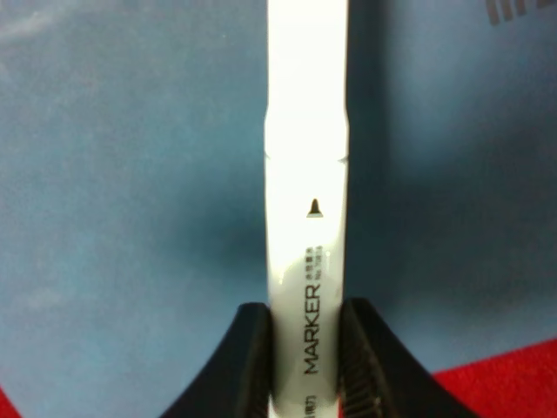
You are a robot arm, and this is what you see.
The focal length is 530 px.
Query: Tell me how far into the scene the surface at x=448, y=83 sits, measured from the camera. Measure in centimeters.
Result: 14.5 cm
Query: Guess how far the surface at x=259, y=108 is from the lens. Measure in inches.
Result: 5.8 in
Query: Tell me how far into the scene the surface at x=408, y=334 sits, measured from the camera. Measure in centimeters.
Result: 17.4 cm
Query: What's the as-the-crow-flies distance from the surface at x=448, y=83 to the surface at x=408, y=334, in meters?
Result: 0.081 m
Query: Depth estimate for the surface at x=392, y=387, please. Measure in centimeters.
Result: 7.6 cm
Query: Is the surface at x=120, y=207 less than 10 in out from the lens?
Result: Yep
